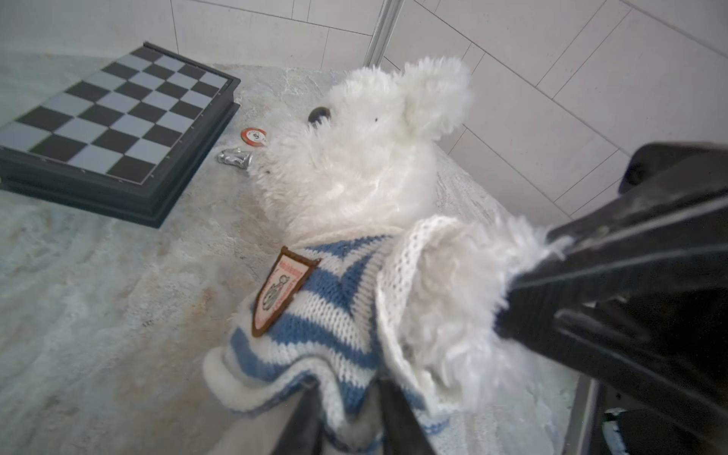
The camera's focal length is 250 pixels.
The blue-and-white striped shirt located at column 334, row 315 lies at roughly 8 centimetres from the camera.
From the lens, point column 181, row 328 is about 21 centimetres away.
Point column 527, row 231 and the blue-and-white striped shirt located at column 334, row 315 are 6 centimetres apart.
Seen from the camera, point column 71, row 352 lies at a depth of 18 centimetres.
